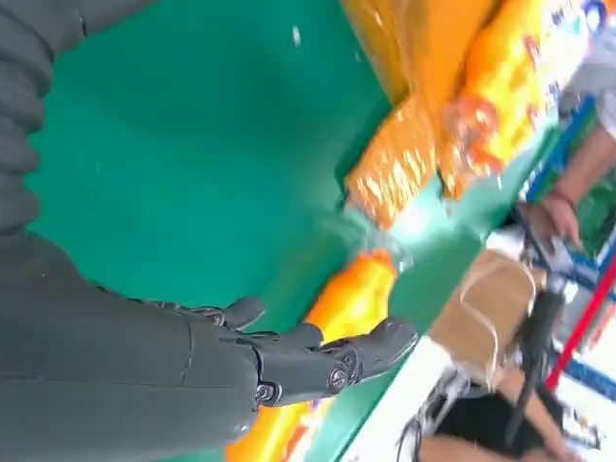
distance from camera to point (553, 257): 84.0 cm
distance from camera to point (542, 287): 74.8 cm
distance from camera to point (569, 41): 47.7 cm
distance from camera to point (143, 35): 23.6 cm
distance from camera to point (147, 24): 23.5 cm
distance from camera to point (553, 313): 72.5 cm
